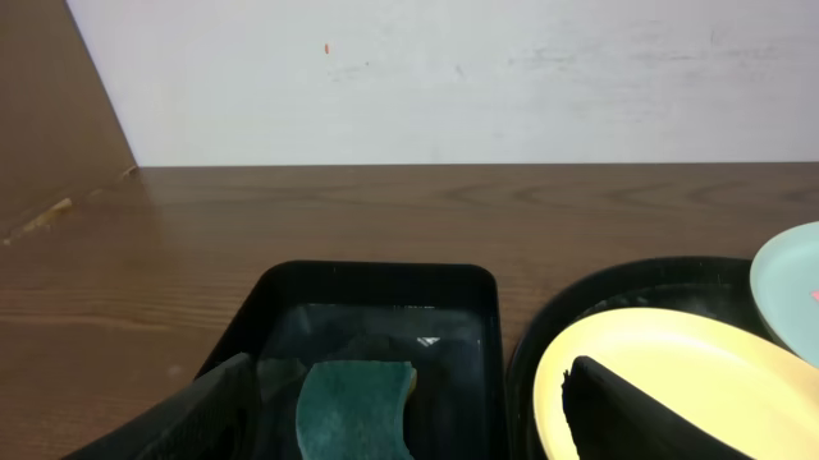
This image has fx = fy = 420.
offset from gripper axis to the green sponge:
3.3 cm left, then 12.8 cm down
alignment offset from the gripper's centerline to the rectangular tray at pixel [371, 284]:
3.4 cm left, then 12.2 cm down
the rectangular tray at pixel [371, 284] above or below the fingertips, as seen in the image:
above
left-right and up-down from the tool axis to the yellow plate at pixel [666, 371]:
17.3 cm right, then 13.7 cm down
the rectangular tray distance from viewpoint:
35.0 cm
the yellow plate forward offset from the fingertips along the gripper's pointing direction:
14.0 cm
